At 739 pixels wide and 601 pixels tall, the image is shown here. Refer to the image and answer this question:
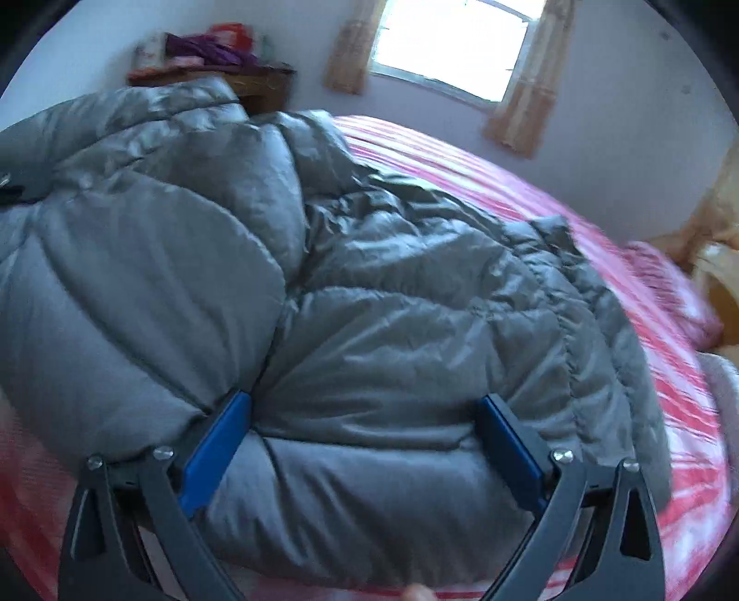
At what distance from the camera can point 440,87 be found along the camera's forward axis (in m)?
1.49

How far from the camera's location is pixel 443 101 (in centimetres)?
154.2

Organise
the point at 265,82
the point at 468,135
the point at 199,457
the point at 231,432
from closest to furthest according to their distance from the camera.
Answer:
the point at 199,457
the point at 231,432
the point at 265,82
the point at 468,135

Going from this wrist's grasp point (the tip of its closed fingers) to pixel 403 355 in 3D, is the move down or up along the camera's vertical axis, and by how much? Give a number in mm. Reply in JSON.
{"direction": "up", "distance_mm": 22}

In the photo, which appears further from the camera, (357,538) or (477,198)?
(477,198)

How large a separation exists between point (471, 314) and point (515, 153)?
2177mm

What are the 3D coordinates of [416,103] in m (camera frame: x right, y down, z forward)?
(0.408, -1.544, 1.604)

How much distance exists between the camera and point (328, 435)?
9.2cm

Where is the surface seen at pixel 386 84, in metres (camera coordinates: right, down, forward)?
(0.191, -1.692, 1.558)

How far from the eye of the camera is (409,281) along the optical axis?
123 mm

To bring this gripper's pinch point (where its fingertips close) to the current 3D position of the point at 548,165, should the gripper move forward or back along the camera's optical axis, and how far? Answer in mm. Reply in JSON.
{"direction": "forward", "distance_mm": 1400}

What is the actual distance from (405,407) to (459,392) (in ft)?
0.07

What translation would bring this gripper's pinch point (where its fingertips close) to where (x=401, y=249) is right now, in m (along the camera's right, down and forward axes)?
(0.018, -0.068, 0.002)

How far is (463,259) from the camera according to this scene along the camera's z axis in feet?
0.45

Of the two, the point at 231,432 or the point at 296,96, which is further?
the point at 296,96

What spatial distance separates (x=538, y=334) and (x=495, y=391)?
0.127 ft

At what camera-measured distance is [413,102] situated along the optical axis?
1605mm

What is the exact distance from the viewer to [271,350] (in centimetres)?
10.6

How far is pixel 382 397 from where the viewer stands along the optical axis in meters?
0.10

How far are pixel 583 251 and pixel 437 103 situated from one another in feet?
5.62

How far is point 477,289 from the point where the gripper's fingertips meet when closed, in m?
0.08

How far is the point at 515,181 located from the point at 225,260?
121.2 centimetres

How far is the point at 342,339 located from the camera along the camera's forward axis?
10.5cm

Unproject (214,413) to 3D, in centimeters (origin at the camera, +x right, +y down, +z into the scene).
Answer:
(-5.0, 3.3, 8.3)

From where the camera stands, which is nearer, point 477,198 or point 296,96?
point 477,198

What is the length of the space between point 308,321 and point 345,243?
0.05m

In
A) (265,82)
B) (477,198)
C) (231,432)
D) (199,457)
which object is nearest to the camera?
(199,457)
